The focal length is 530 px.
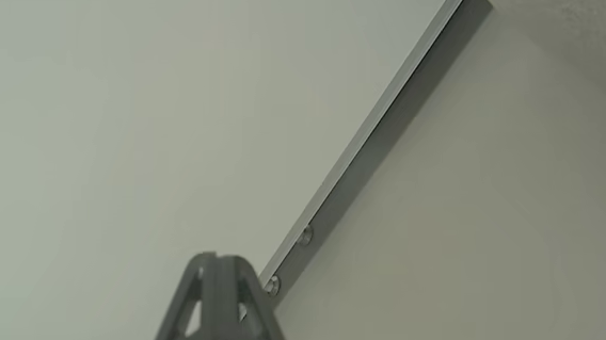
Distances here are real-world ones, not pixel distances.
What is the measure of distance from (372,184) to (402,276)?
0.513 ft

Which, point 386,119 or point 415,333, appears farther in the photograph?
point 386,119

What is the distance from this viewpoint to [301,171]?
72.7 cm

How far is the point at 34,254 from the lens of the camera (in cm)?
65.3

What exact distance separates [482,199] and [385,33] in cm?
22.4

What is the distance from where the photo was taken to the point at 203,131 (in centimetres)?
65.1

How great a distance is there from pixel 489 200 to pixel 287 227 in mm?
273

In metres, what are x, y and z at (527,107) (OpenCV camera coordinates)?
(0.238, -0.065, 0.627)

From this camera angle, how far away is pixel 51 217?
637 millimetres

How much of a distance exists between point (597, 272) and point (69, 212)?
0.58m

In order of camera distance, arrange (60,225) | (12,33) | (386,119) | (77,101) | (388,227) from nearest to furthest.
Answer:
(12,33) → (77,101) → (60,225) → (388,227) → (386,119)

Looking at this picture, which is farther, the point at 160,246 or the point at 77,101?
the point at 160,246

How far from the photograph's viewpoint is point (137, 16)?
22.04 inches

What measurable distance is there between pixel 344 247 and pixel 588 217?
333 mm

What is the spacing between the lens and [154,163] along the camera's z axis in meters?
0.65

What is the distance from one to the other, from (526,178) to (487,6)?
25.3cm

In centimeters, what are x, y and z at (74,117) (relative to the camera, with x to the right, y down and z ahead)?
(-26.6, -6.3, 58.6)

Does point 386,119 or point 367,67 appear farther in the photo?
point 386,119

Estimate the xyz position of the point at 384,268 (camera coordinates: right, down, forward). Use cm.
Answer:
(10.5, 13.0, 70.9)

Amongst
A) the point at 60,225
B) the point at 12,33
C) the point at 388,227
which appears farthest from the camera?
the point at 388,227

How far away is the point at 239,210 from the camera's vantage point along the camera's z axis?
0.73 m

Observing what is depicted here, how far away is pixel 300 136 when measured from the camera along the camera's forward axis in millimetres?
701

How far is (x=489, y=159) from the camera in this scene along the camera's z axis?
64.1cm
